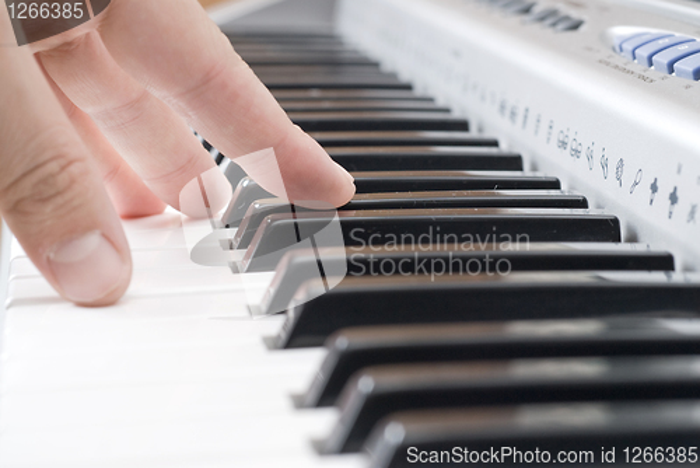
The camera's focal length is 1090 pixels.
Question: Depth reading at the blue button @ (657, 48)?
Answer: Approximately 232 mm.

